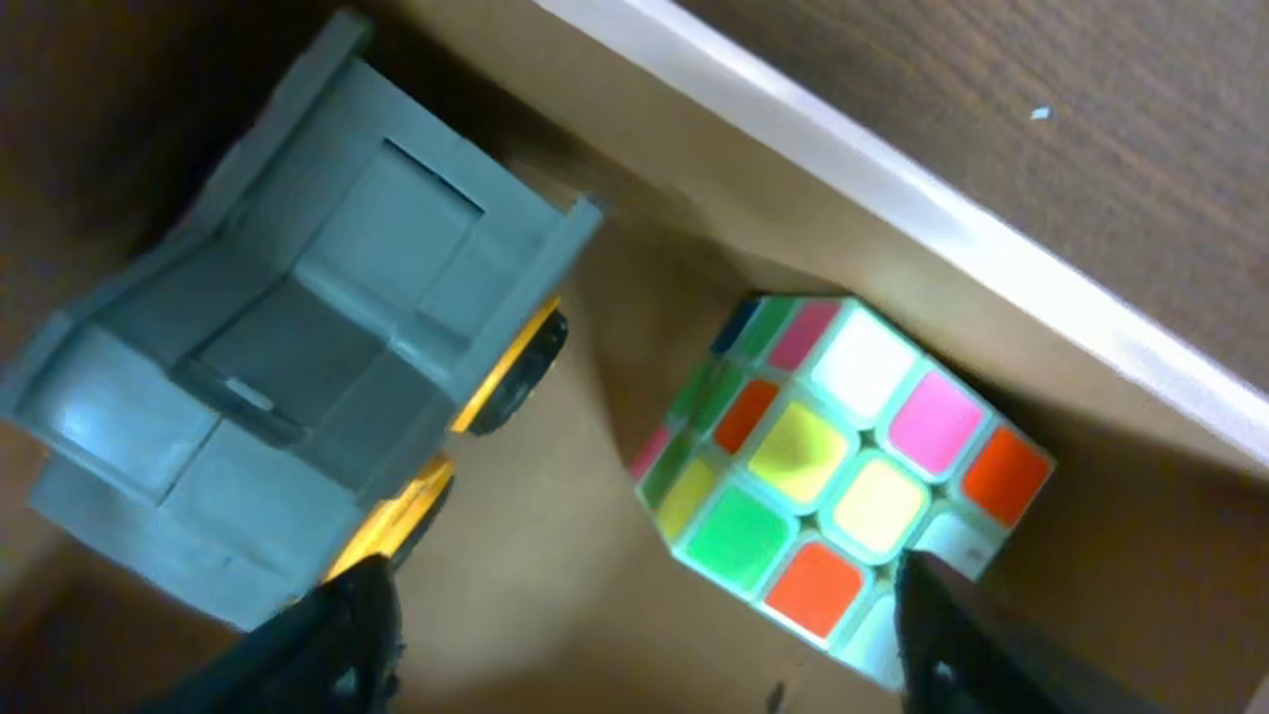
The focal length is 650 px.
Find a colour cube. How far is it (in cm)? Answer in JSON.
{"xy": [829, 459], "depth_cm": 11.8}
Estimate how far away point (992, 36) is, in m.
0.176
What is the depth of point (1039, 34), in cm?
17.8
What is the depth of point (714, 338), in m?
0.171
